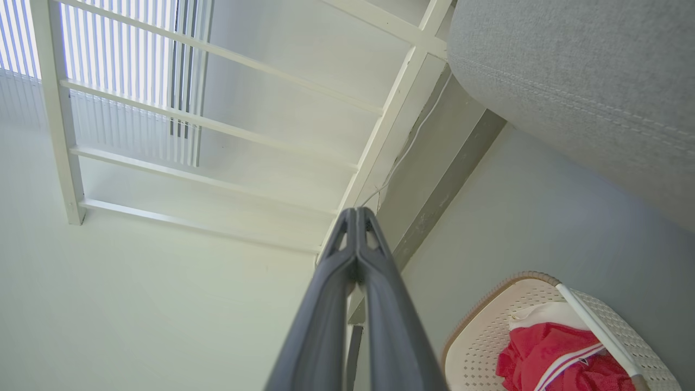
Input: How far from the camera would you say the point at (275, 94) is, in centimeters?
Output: roughly 87.9 centimeters
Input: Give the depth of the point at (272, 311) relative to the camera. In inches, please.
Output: roughly 38.1 inches
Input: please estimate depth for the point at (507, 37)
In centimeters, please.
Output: roughly 23.3 centimeters
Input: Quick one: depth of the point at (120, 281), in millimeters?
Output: roughly 830 millimeters
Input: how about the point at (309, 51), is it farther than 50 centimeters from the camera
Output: yep
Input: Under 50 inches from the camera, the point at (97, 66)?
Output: yep
